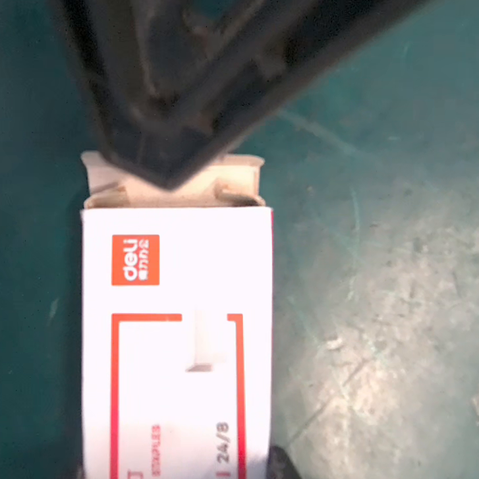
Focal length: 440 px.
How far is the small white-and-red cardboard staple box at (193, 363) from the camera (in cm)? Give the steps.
Real size: about 3.5 cm
Edge pixels: (81, 363), (271, 363)
Size in the image = 271 - 81 = 190 px
Depth = focal length * real size / size in the image = 440 * 3.5 / 190 = 8.1 cm
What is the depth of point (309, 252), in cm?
10.1
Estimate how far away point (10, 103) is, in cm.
10.6
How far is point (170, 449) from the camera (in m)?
0.080
